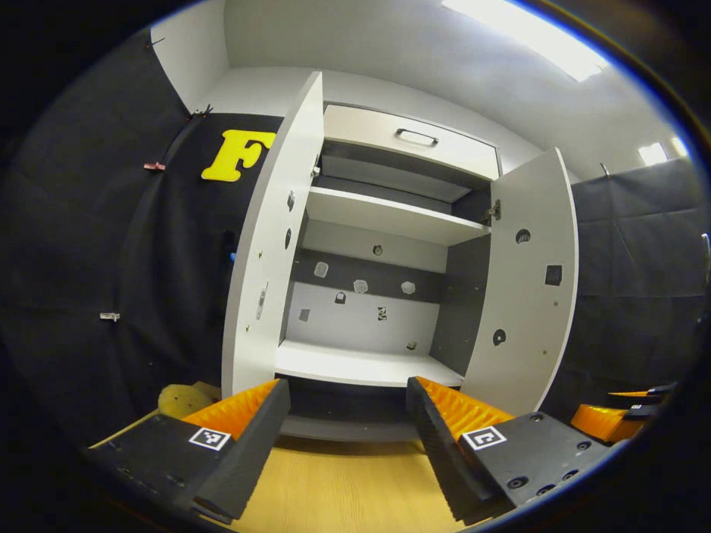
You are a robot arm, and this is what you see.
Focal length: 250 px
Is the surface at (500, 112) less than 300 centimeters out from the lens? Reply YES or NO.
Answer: YES
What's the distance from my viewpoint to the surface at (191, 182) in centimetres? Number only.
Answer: 75.4
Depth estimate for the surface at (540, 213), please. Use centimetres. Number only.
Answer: 36.0
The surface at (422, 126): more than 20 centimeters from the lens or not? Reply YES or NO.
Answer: YES
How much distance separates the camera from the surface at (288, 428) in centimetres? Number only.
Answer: 45.9
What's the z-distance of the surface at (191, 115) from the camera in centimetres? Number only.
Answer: 75.5
